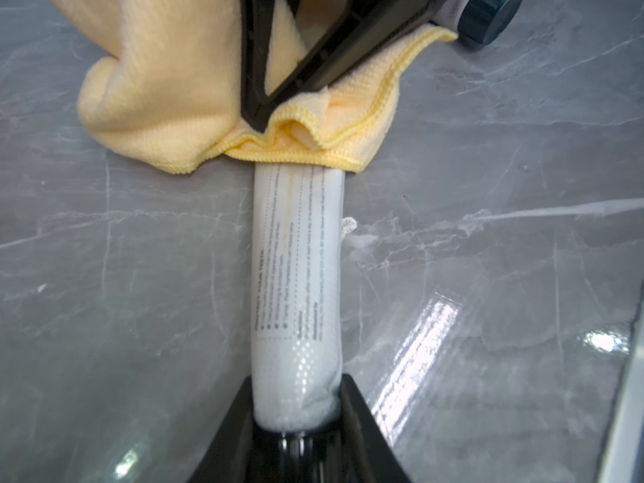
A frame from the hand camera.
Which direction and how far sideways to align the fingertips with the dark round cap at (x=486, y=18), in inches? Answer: right by 4.2 inches
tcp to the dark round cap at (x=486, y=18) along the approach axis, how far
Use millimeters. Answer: approximately 128 millimeters
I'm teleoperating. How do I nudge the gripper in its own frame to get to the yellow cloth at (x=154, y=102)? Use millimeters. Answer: left by 51 millimeters / up by 84 millimeters / forward by 44 millimeters
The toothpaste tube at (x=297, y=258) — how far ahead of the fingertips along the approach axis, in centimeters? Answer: approximately 1.9 centimeters
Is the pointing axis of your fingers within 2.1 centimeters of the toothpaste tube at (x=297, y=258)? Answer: no
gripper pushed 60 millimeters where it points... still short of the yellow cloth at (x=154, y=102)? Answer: no
